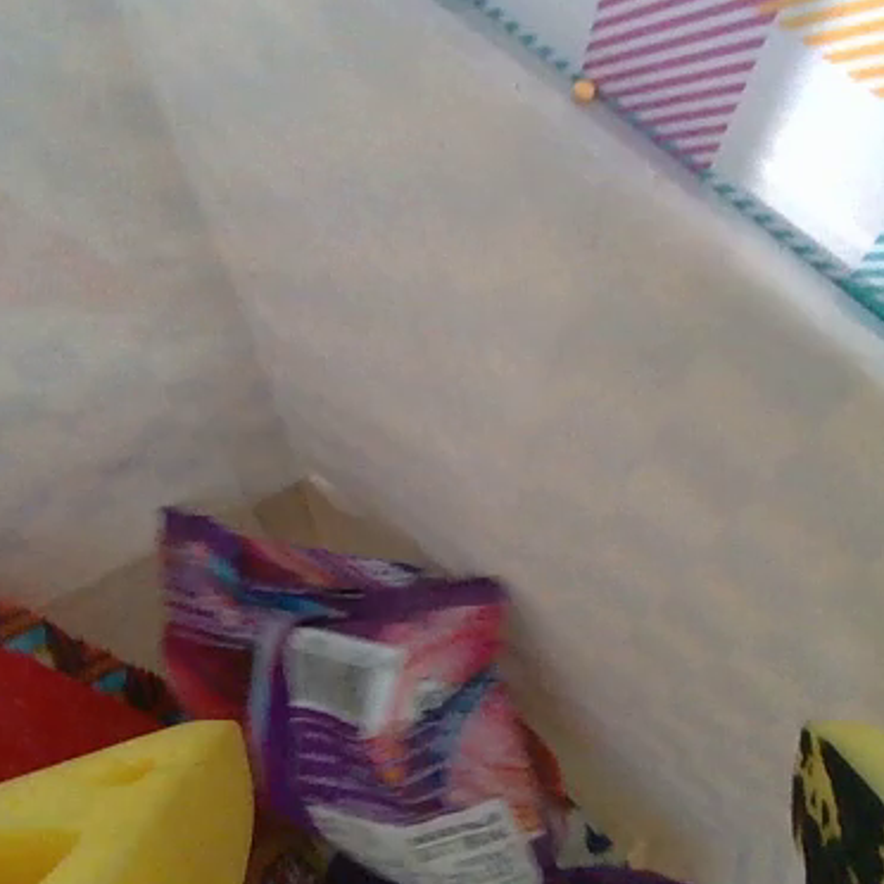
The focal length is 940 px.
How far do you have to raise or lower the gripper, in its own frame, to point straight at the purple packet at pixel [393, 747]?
down by 0.069 metres

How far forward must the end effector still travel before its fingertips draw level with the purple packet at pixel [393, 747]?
0.070 metres

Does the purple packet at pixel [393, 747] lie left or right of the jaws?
left

